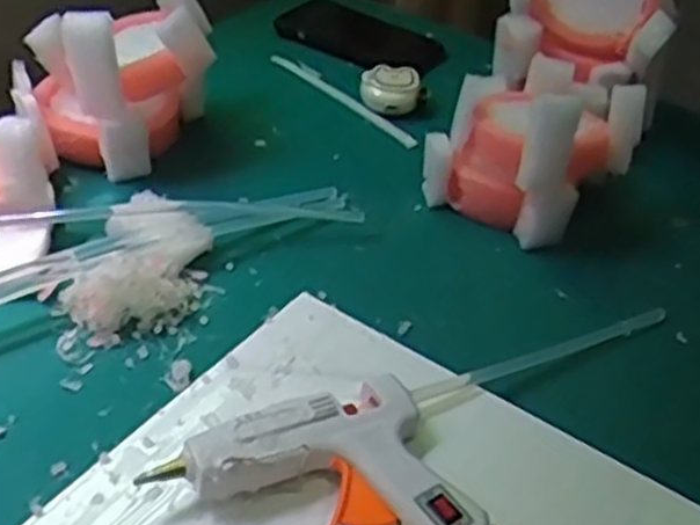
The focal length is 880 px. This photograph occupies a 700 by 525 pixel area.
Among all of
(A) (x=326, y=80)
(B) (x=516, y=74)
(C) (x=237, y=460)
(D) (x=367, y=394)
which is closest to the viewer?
(C) (x=237, y=460)

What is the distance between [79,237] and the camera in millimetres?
592

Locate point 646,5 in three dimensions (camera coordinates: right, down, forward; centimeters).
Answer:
(22.8, -19.9, 66.2)

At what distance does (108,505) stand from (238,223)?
21.0cm

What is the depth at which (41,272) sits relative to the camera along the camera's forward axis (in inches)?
21.12

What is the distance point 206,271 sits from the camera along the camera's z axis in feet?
1.88

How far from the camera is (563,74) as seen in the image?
66.5 cm

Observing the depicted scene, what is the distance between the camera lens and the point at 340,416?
44.3 centimetres

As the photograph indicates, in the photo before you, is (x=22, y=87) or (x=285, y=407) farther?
(x=22, y=87)

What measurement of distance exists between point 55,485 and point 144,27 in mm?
355

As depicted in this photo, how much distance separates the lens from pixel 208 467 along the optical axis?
1.348ft

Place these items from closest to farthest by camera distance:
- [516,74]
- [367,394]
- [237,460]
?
[237,460] → [367,394] → [516,74]

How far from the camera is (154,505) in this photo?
1.413 feet

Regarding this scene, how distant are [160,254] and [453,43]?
40.2 centimetres

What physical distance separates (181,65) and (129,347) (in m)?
0.21

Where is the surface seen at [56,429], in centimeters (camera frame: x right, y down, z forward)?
(-15.1, 8.6, 47.3)

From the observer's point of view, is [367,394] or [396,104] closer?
[367,394]

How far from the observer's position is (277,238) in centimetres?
60.1

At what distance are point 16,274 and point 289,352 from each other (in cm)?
16.9

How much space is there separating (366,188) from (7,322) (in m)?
0.26

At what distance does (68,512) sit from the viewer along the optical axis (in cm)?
42.6

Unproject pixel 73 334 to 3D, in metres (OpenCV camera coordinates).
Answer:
(-0.156, 0.041, 0.518)

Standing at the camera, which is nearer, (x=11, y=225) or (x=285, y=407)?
(x=285, y=407)
